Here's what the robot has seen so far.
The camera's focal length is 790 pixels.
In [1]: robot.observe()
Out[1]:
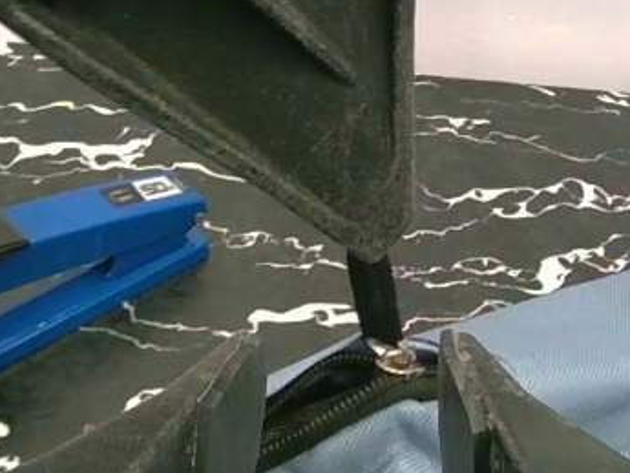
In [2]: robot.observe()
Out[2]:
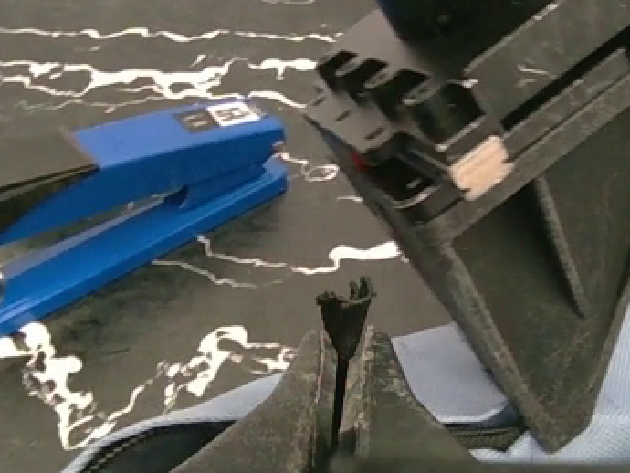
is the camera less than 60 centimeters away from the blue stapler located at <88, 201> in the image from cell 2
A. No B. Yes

B.

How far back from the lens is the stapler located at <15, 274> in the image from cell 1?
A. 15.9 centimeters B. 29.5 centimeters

B.

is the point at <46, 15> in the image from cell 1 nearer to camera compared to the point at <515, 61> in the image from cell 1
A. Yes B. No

A.

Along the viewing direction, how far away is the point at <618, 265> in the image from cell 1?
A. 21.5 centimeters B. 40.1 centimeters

B.

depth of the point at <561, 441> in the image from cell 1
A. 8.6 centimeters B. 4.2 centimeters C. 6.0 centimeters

A.

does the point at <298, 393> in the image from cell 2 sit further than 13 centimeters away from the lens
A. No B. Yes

A.

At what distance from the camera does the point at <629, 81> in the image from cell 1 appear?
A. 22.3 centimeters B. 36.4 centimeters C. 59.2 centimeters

C.

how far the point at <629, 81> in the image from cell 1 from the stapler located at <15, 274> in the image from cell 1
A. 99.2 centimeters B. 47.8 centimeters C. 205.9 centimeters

B.

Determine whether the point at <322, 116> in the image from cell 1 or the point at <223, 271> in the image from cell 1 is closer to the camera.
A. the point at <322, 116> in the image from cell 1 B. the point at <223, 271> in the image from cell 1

A.

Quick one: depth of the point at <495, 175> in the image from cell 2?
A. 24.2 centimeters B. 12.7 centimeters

B.

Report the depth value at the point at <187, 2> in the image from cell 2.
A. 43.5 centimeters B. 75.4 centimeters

A.

